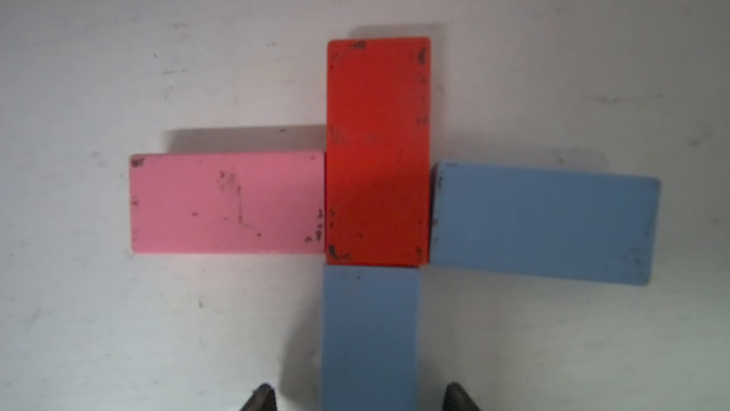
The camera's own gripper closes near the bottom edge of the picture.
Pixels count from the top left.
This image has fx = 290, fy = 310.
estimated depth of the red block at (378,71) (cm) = 8.3
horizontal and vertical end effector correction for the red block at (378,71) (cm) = 0.4 to the right, 8.9 up
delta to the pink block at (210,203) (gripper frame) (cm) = 4.5 to the left, 5.6 up, 1.8 forward
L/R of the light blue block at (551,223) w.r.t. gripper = right
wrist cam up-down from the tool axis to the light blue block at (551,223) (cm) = 5.4 up
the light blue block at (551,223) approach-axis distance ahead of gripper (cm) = 1.1
